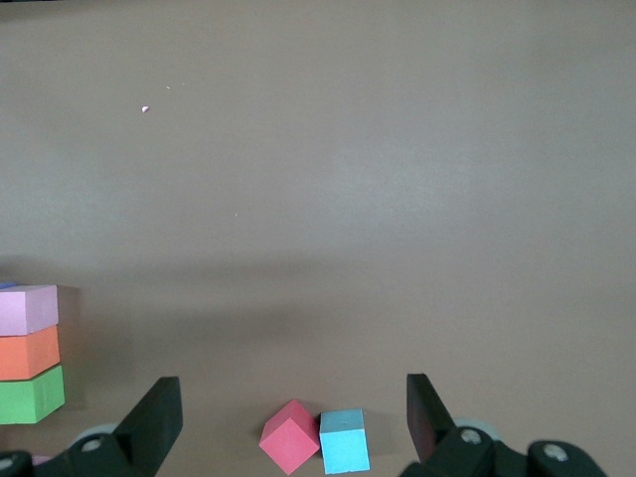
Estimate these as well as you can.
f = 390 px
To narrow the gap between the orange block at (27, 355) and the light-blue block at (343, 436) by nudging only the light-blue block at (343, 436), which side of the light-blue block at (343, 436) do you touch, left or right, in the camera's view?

Right

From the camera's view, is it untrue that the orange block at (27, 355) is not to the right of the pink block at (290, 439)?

No

